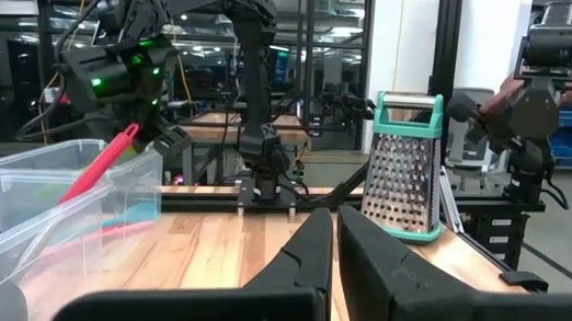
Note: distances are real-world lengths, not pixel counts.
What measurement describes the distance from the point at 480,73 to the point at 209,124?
10.030 ft

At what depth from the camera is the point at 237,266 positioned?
539 millimetres

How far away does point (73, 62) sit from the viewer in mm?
452

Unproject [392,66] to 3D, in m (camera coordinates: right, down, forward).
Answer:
(1.417, -1.245, 4.615)

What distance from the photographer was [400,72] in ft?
15.098

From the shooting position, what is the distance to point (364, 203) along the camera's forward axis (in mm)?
653

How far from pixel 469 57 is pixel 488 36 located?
0.955 feet

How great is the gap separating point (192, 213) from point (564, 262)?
2.716m

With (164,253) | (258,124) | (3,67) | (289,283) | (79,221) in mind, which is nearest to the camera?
(289,283)

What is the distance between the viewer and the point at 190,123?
2226 millimetres

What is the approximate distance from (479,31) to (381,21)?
50.83 inches

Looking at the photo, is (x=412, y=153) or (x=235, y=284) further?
(x=412, y=153)

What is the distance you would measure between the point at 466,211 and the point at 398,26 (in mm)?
4335

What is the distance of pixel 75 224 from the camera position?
378 millimetres

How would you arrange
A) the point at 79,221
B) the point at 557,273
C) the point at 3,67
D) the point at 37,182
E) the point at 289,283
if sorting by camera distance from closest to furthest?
the point at 289,283 < the point at 79,221 < the point at 37,182 < the point at 557,273 < the point at 3,67

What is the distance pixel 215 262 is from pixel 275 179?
0.253 m

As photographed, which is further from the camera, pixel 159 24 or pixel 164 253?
pixel 164 253

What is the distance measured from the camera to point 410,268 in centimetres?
6.6

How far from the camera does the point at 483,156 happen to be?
115.94 inches

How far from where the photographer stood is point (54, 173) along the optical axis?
452 mm

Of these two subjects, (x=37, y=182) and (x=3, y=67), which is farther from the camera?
(x=3, y=67)

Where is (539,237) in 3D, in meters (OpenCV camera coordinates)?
(2.052, 0.621, 2.727)

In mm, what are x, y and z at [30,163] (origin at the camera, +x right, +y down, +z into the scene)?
(-378, 5, 542)
